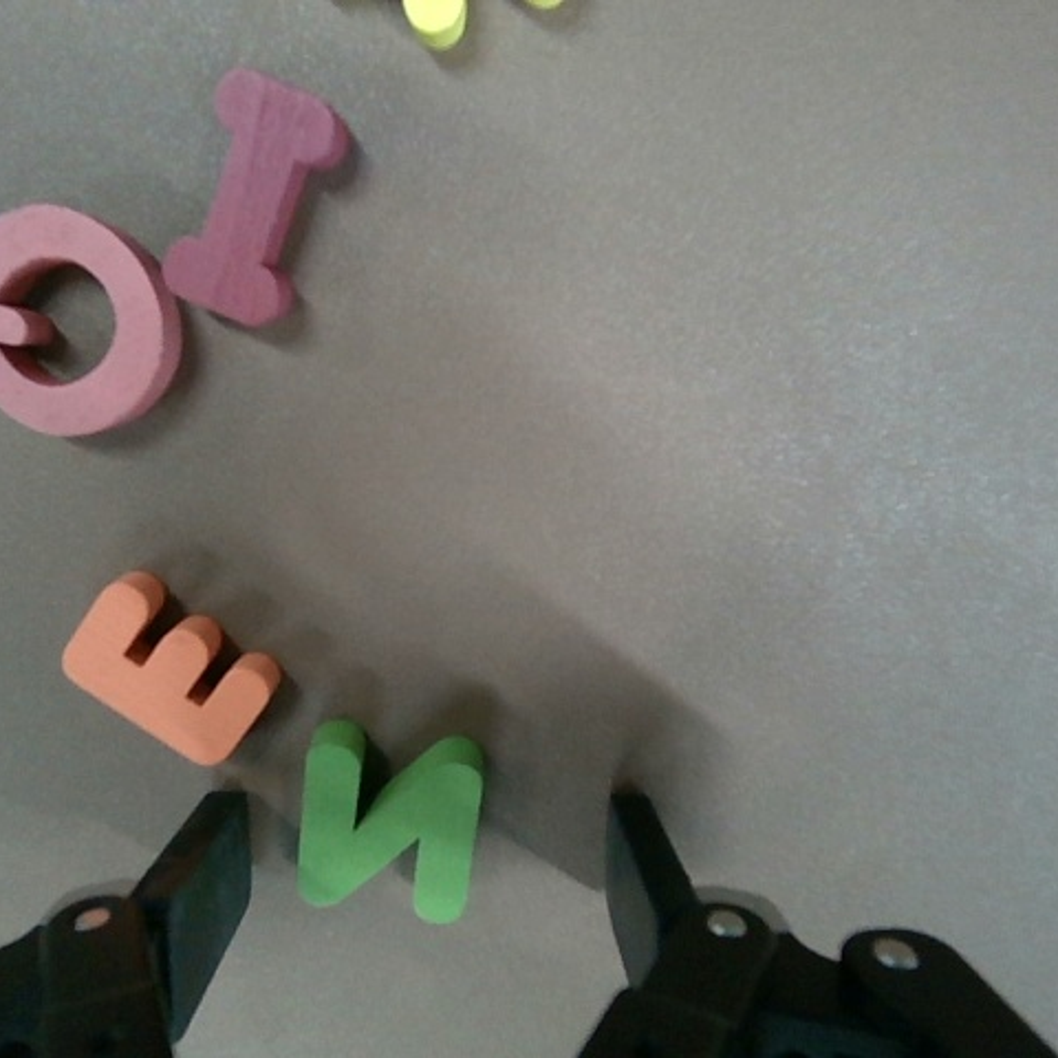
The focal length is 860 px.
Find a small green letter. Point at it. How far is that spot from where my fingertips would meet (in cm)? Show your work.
Where the fingertips would meet: pixel (425, 861), depth ≈ 16.4 cm
Small green letter: pixel (430, 803), depth ≈ 14.0 cm
Ahead = object depth − fingertip depth = 14.0 − 16.4 = -2.4 cm
Right of the fingertips ≈ 0.3 cm
Down from the fingertips ≈ -1.9 cm
Straight-line distance = √(ahead² + right² + down²) = √((-2.4)² + 0.3² + (-1.9)²) = 3.1 cm
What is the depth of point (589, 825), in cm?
15.0
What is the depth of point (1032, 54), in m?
0.115
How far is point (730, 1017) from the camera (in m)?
0.090
